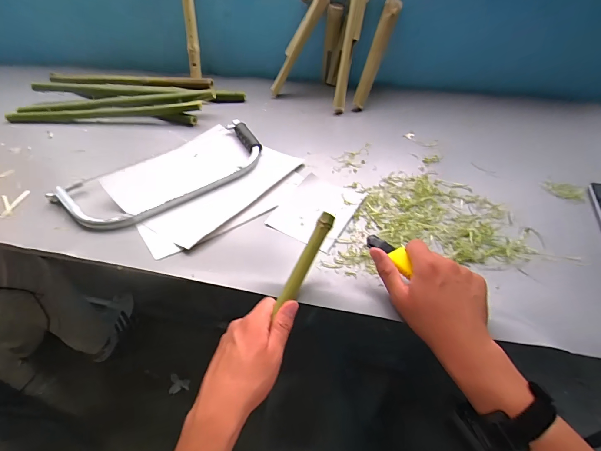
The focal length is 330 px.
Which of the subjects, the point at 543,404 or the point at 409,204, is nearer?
the point at 543,404

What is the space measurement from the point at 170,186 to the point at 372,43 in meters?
0.538

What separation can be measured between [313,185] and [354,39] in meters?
0.375

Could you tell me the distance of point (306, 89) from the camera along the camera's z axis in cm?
85.9

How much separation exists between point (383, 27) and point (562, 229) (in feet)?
1.720

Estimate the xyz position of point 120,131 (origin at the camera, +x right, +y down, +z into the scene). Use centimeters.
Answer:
(-40.0, -21.0, 72.8)

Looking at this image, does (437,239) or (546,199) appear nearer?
(437,239)

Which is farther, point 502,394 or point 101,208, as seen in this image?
point 101,208

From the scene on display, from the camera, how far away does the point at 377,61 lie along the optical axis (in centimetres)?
73.9

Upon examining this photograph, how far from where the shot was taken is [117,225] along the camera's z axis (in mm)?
510

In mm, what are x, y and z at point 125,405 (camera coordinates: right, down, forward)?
(-534, 550, 1007)

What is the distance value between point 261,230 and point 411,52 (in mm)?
585

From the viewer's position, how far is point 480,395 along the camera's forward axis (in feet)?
1.027

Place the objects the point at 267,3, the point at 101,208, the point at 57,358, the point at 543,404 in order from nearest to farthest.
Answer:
1. the point at 543,404
2. the point at 101,208
3. the point at 267,3
4. the point at 57,358

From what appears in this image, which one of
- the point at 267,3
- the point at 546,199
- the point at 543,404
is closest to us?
the point at 543,404

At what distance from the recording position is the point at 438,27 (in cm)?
73.0

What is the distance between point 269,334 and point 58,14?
3.604 feet

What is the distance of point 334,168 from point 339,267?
0.233m

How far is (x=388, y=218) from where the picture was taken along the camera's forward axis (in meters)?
0.513

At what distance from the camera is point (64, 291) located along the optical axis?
3.319ft

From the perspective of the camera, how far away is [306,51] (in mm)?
802

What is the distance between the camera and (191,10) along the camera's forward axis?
0.786 m

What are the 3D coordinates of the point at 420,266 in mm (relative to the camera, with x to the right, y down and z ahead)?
(131, 45, 368)
